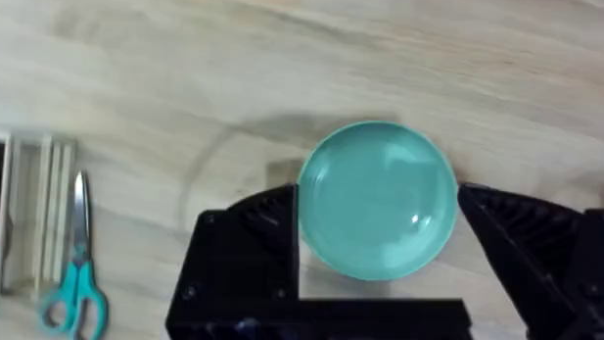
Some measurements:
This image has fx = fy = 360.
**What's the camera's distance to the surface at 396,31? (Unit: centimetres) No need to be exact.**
Around 42 centimetres.

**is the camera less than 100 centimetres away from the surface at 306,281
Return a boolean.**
True

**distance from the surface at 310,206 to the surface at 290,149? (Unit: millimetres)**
I get 72 millimetres.

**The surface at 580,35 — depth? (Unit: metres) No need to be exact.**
Looks like 0.42 metres.

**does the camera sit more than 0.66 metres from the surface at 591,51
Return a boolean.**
False

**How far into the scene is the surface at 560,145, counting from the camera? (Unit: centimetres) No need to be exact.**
The camera is 42 centimetres from the surface at 560,145.

